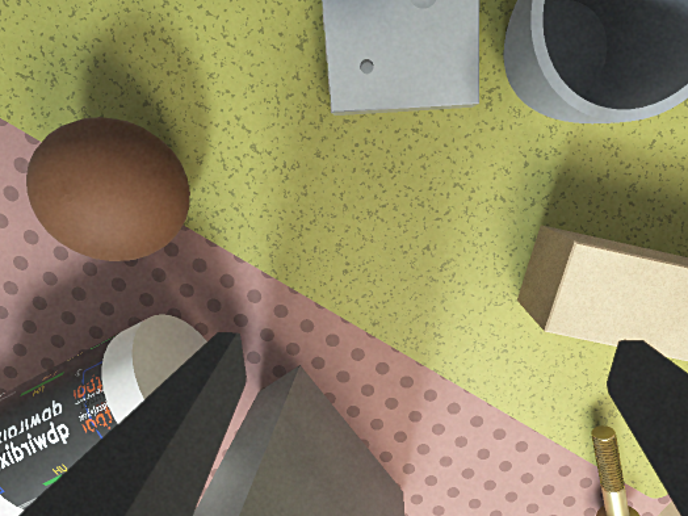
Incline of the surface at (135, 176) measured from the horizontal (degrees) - 49 deg
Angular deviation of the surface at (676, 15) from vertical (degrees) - 4 deg
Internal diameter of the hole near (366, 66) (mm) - 5 millimeters
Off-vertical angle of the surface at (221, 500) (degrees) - 0 deg
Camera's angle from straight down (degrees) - 14 deg
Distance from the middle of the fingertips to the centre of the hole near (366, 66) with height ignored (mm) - 81 millimeters
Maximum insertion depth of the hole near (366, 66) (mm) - 6 millimeters
